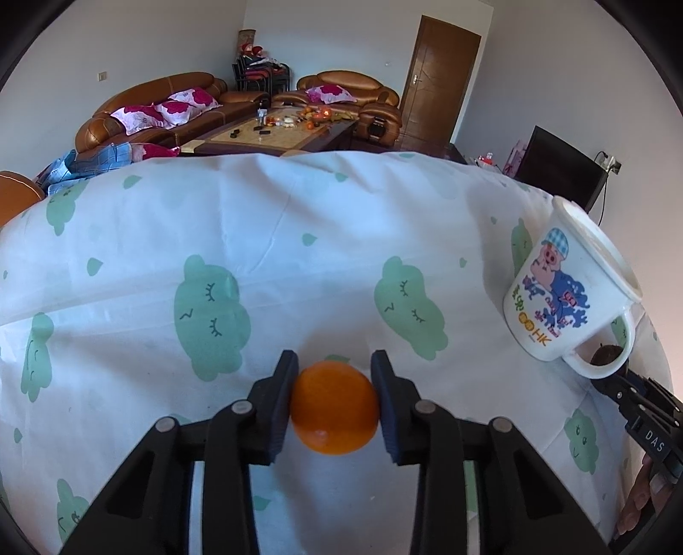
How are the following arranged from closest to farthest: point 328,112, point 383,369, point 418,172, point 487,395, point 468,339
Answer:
point 383,369 < point 487,395 < point 468,339 < point 418,172 < point 328,112

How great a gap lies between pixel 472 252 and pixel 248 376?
17.7 centimetres

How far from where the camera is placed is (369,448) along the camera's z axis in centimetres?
10.4

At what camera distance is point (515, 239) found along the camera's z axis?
200 mm

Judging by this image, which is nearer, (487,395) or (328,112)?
(487,395)

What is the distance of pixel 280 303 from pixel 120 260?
10.6 cm

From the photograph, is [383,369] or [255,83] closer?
[383,369]

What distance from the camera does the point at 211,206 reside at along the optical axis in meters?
0.133

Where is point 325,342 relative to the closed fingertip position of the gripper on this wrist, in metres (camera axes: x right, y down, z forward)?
(-0.004, -0.008, 0.008)

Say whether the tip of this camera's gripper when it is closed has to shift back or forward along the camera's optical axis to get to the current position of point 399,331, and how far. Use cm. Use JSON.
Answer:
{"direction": "forward", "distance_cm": 2.0}

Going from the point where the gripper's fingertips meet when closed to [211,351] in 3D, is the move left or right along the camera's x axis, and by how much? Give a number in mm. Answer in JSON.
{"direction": "left", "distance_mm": 64}

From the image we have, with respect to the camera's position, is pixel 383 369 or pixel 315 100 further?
pixel 315 100

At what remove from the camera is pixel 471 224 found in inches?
7.15

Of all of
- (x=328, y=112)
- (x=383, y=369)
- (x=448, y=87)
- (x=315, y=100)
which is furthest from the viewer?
(x=448, y=87)

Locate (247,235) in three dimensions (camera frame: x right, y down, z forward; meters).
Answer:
(-0.049, -0.032, 0.140)

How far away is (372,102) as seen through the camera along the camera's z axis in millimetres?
2582

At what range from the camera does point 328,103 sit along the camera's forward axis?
2.397 metres

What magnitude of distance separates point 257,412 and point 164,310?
9.2 cm

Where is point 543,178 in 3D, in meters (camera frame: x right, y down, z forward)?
(1.266, -0.690, 1.086)

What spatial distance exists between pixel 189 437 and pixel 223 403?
4.4 cm

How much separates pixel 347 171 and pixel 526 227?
0.196 meters

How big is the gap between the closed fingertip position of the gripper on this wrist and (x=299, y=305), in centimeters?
3.7

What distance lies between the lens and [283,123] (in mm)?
1385

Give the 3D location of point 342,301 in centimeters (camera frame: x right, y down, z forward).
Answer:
(0.5, 0.6, 15.4)

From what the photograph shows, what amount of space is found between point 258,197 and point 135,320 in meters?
0.102

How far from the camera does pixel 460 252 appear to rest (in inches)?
6.98

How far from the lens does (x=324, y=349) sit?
0.136 meters
